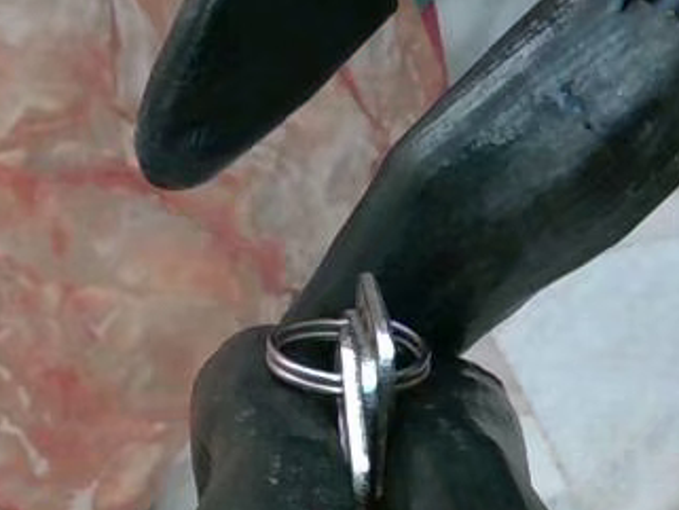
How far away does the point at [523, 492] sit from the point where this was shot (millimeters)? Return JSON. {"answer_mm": 66}
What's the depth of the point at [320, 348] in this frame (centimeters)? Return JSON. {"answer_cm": 8.6}
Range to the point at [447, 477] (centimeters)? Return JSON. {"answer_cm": 6.7}
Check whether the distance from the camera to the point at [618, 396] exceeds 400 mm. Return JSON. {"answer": true}
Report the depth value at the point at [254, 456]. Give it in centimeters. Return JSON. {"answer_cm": 7.0}
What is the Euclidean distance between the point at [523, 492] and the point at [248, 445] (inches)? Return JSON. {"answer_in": 0.9}
